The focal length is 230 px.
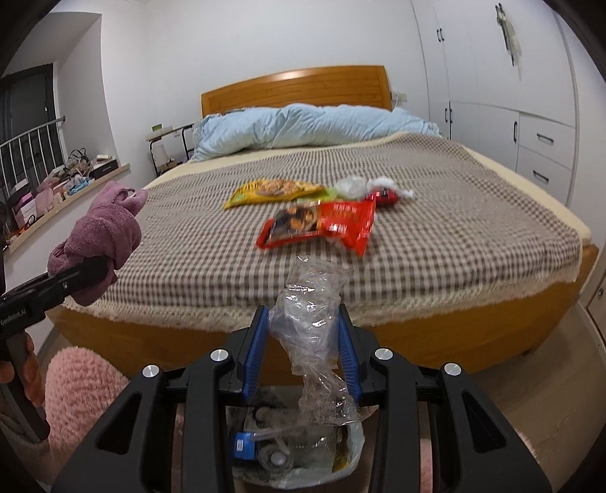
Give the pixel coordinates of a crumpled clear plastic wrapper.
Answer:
[313,334]

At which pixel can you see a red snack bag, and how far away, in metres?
[322, 224], 0.291 metres

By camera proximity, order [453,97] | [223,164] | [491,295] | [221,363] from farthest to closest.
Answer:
[453,97]
[223,164]
[491,295]
[221,363]

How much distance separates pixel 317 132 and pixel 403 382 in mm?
1107

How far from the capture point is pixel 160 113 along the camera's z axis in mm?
1827

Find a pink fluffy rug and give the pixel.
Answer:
(80,394)

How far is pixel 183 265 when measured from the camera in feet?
1.07

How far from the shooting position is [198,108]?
1.88 m

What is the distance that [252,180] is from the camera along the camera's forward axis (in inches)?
26.46

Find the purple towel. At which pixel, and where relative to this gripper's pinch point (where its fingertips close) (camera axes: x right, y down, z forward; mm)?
[100, 231], offset (-148, -51, -5)

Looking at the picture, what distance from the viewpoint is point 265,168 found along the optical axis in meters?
0.78

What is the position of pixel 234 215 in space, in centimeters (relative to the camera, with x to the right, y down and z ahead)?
(-13.2, -7.1, 44.7)

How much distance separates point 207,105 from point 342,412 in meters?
2.49

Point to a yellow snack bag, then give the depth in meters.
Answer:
[273, 190], 0.475 meters

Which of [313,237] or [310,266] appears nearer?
[310,266]

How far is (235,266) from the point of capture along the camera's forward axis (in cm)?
30.4

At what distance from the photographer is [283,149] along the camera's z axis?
1.13 meters

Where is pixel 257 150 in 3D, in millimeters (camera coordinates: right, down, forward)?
(-260, -598, 1288)

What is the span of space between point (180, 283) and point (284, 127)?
1.01 metres

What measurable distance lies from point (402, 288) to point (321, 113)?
1.03 metres

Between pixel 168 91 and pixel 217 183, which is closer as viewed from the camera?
pixel 217 183

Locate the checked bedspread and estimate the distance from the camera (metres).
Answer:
(436,228), 0.320 metres

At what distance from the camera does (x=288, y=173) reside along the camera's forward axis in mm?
665
